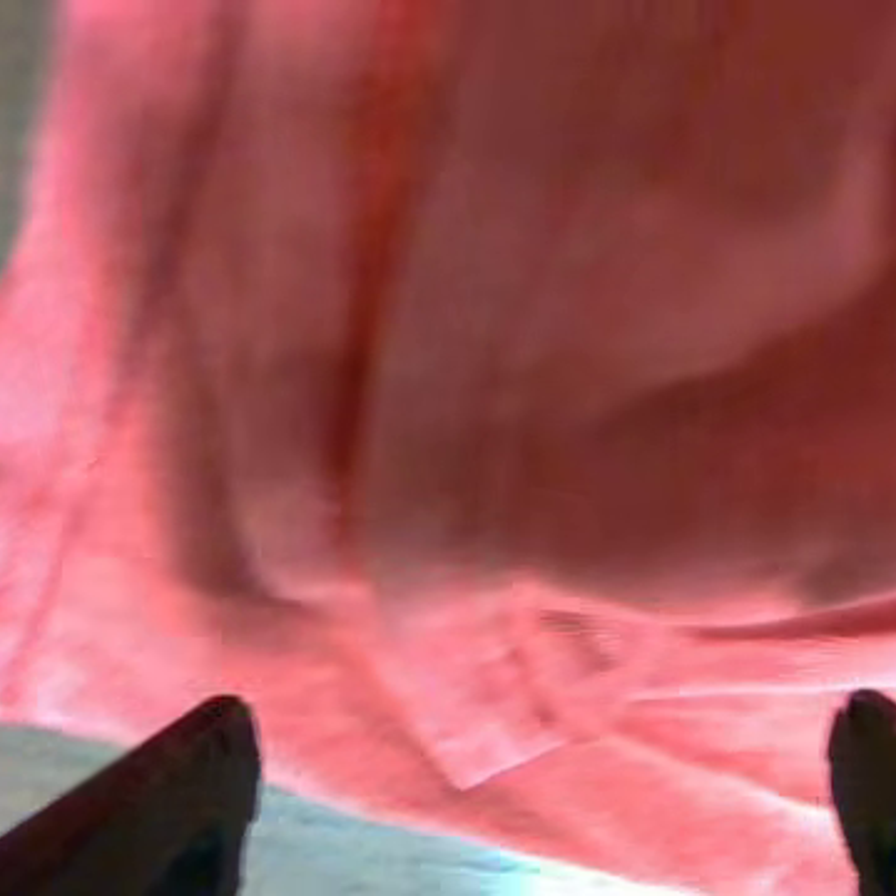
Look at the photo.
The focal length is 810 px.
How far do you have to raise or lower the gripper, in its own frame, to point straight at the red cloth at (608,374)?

33 mm up

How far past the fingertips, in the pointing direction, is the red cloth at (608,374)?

Approx. 32 mm

